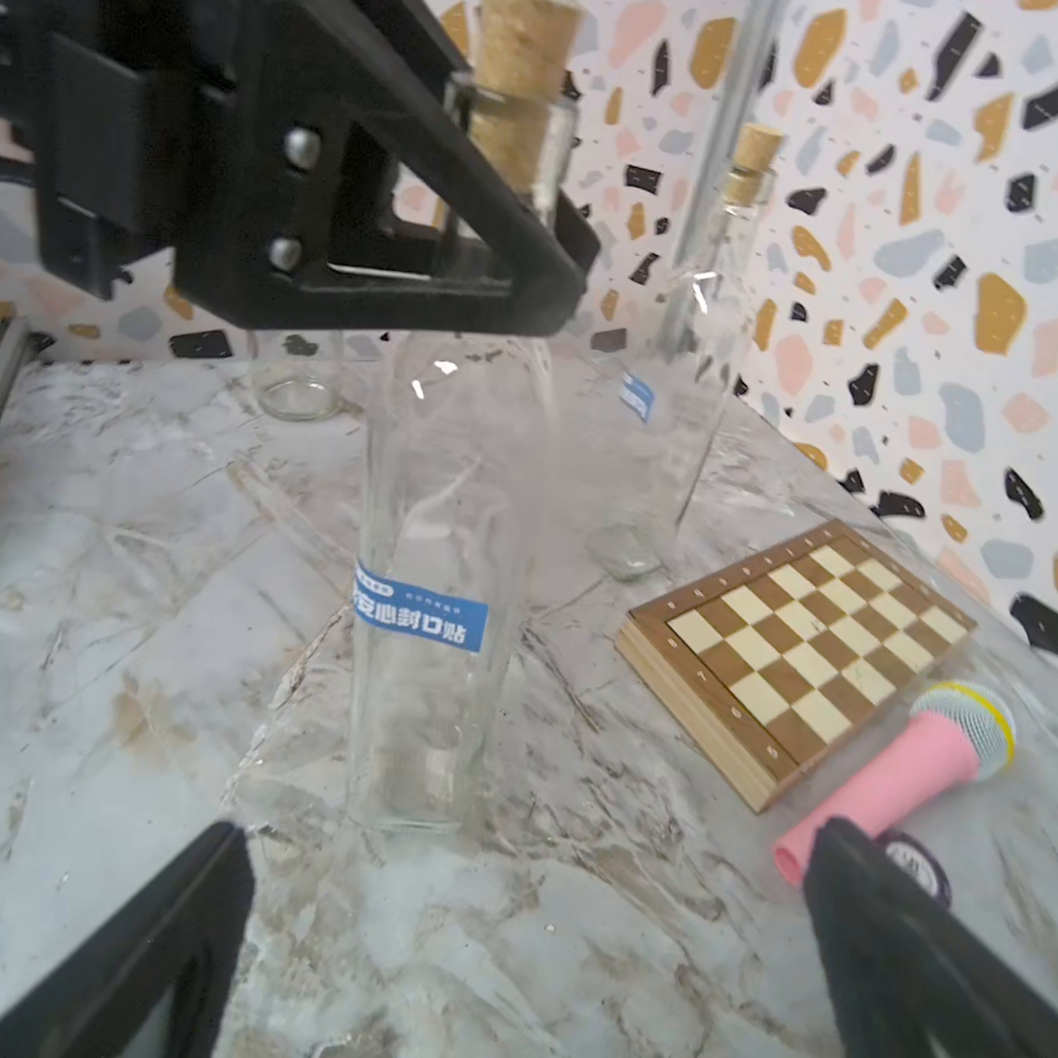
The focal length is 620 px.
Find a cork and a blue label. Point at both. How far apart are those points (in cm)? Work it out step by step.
Cork: at (528, 23), depth ≈ 11.9 cm
Blue label: at (398, 607), depth ≈ 19.1 cm
Difference in the image plane ≈ 12.3 cm
Depth difference = 19.1 − 11.9 = 7.2 cm
Distance = √(difference in the image plane² + depth difference²) = √(12.3² + 7.2²) = 14.3 cm
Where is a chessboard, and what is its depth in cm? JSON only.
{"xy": [781, 646], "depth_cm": 38.8}
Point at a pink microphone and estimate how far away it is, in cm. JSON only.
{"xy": [955, 746], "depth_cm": 34.1}
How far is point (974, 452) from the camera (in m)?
0.550
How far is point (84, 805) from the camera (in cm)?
27.7
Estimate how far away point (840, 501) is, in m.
0.603
